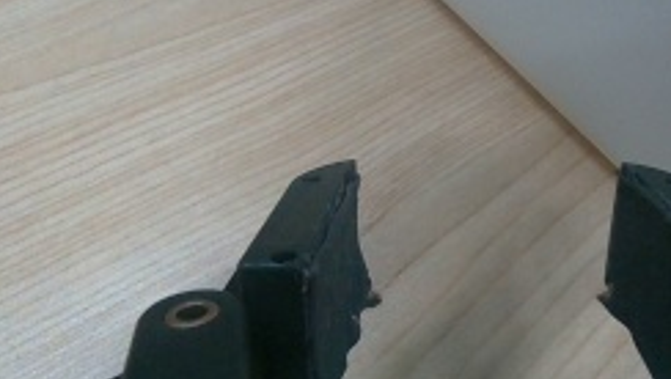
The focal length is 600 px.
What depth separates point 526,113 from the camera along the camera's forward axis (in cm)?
15.7

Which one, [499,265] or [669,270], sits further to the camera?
[499,265]

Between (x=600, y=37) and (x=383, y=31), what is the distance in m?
0.07

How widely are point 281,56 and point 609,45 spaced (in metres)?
0.09

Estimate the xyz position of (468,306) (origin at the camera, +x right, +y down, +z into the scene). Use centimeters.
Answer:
(3.0, 2.6, 13.1)

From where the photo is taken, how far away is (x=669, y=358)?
0.08 meters

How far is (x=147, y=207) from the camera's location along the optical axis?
0.500 ft

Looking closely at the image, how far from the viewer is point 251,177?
154 mm

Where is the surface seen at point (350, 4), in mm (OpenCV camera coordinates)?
(5, -57, 184)

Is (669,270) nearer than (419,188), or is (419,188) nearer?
(669,270)

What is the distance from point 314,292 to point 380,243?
67 mm

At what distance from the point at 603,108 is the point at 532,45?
2.6cm

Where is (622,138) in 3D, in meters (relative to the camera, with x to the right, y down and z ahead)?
(0.068, -0.012, 0.132)

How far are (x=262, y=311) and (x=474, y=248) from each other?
0.07 meters

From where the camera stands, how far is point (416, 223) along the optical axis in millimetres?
143

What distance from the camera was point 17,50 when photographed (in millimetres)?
183

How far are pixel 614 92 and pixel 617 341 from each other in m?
0.06

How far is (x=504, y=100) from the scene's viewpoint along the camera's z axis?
160 mm

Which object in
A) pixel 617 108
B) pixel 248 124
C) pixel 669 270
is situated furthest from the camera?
pixel 248 124

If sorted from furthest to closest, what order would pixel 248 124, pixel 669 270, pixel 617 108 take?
pixel 248 124
pixel 617 108
pixel 669 270

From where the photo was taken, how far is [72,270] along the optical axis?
0.14 m

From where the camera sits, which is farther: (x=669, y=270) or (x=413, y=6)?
(x=413, y=6)

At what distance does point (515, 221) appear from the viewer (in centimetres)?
14.1
